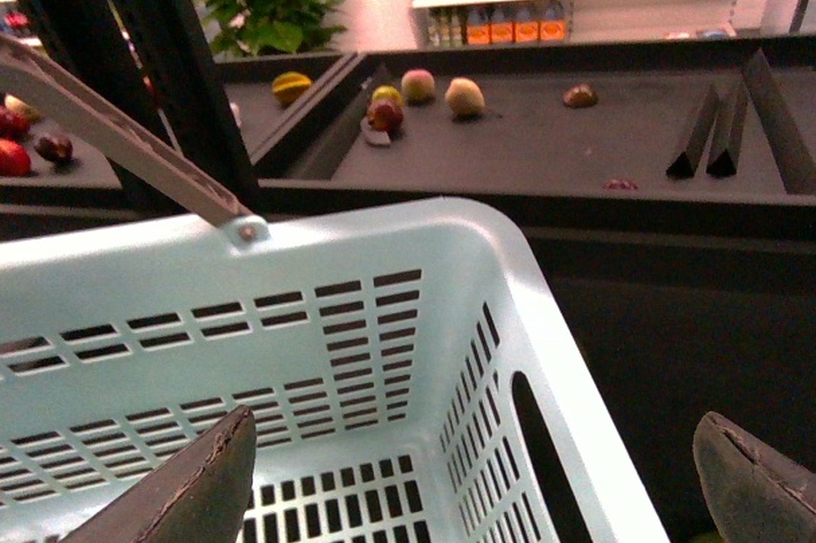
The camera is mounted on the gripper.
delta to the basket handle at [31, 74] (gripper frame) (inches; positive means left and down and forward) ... +5.2, -2.0, +4.1
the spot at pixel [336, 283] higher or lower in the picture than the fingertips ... higher
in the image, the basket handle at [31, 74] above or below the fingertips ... above
